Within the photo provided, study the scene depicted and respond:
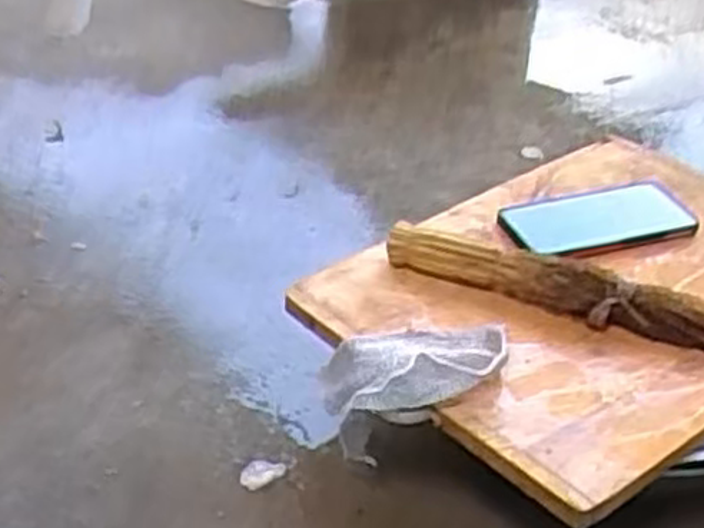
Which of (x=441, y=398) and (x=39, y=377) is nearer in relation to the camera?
(x=441, y=398)

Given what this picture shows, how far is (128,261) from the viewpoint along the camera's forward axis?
43.62 inches

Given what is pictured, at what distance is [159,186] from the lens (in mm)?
1206

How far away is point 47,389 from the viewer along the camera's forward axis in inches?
36.38

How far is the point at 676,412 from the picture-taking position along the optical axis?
0.77 m

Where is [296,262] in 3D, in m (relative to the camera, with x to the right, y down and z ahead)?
(-0.061, -0.002, 1.105)

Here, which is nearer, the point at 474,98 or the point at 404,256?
the point at 404,256

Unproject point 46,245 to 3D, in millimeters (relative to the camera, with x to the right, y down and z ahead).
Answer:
(-344, -22, 1097)

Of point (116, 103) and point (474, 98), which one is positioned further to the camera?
point (474, 98)

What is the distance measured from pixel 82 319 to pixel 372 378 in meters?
0.40

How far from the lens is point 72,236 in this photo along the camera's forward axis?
1112mm

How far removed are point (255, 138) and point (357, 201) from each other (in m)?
0.18

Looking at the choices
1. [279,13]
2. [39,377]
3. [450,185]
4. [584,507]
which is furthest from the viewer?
[279,13]

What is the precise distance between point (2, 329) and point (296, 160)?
1.504 feet

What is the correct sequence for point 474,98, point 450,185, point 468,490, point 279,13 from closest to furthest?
point 468,490
point 450,185
point 474,98
point 279,13

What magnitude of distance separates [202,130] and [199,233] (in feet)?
0.67

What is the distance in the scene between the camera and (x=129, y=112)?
1309mm

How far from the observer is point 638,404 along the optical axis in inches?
30.46

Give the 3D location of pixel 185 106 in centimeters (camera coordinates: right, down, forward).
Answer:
(-22.1, -20.9, 131.5)

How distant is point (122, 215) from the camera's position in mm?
1152

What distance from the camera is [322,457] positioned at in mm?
875

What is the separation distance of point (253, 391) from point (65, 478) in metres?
0.20

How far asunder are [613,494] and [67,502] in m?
0.43
